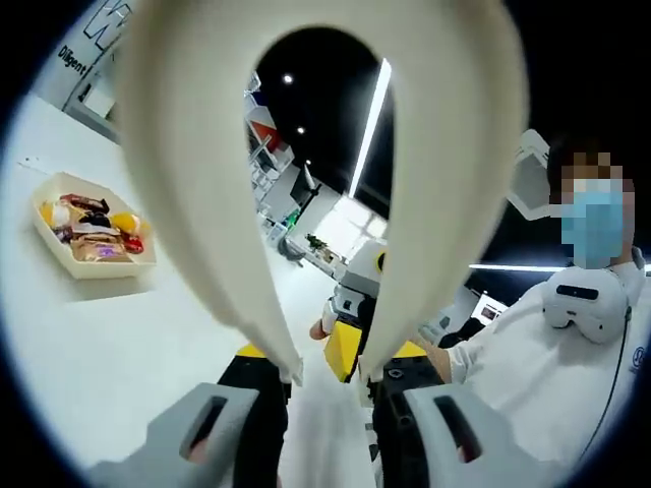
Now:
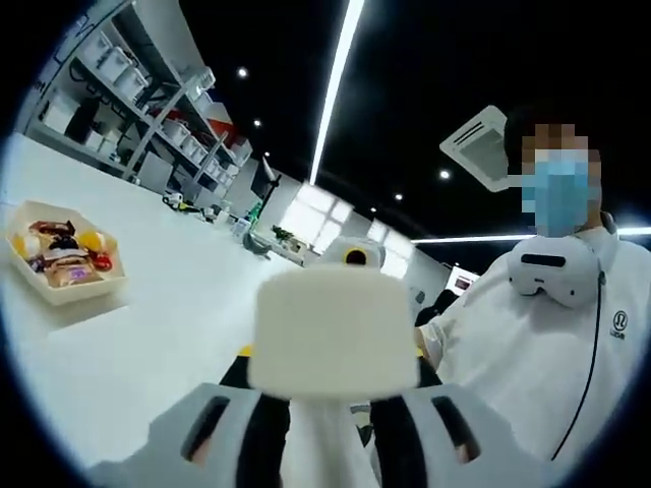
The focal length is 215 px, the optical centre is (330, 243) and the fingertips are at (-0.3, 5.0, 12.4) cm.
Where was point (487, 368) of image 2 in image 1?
[509, 399]
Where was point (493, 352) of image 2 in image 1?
[518, 383]
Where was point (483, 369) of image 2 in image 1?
[505, 400]
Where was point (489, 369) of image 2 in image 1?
[511, 400]
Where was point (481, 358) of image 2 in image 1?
[504, 388]
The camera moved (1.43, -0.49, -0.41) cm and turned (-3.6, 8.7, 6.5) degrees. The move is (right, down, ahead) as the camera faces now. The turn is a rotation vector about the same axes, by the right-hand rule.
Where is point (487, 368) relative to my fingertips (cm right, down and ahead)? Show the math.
Match in image 1: (509, 399)
Lens distortion: too large to triangulate
Depth ≈ 19.6 cm
Right of the camera ≈ 21.5 cm
Down from the camera ≈ 17.1 cm
From the fingertips = (right, down, depth) - fingertips = (21.5, 17.1, 19.6) - (-0.3, 5.0, 12.4) = (21.8, 12.1, 7.2) cm
If I closed now, would that point be between the fingertips? no
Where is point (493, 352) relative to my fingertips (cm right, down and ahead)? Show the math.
Match in image 1: (518, 383)
Lens distortion: too large to triangulate
Depth ≈ 20.6 cm
Right of the camera ≈ 22.9 cm
Down from the camera ≈ 15.2 cm
From the fingertips = (right, down, depth) - fingertips = (22.9, 15.2, 20.6) - (-0.3, 5.0, 12.4) = (23.2, 10.2, 8.2) cm
If I closed now, would that point be between the fingertips? no
